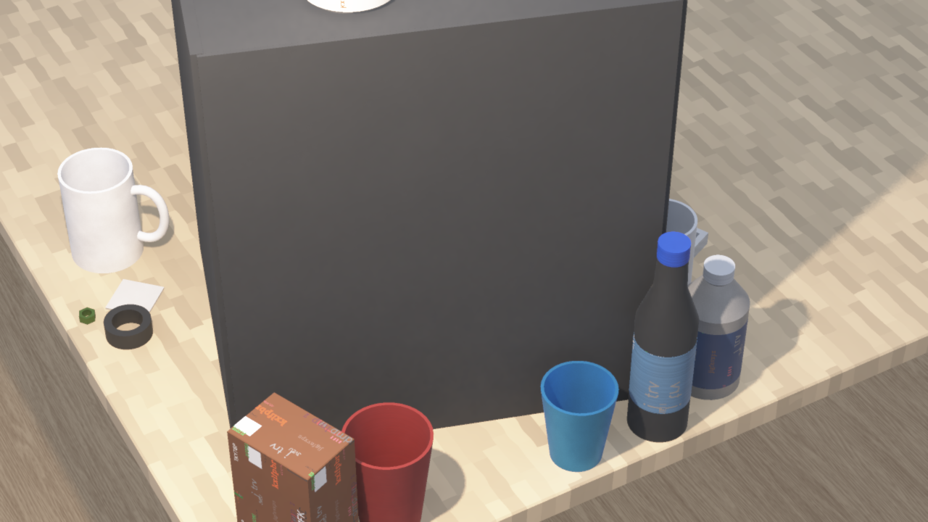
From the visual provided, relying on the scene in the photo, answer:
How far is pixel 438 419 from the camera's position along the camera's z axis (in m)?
1.866

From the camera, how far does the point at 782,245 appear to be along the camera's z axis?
208.5 centimetres

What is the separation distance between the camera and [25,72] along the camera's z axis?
232.9 cm

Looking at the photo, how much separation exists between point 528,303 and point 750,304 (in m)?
0.329

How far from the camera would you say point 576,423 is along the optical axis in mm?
1773

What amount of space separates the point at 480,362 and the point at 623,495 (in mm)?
1205

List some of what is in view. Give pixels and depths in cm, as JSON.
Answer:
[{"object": "tile", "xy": [135, 295], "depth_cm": 201.8}]

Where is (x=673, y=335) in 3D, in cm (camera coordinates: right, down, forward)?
(19.4, 6.9, 176.9)

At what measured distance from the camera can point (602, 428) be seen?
179.3 cm

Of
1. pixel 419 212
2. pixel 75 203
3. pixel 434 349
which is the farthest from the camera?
pixel 75 203

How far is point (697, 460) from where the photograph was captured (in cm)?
303.4

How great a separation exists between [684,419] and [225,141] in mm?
552

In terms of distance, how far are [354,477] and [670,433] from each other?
342 mm

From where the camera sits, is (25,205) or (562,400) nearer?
(562,400)

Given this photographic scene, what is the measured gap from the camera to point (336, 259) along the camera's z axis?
5.593 ft

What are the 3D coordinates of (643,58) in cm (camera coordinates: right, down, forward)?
(15.3, -17.3, 163.1)

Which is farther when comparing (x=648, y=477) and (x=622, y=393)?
(x=648, y=477)

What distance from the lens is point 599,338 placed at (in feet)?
6.038
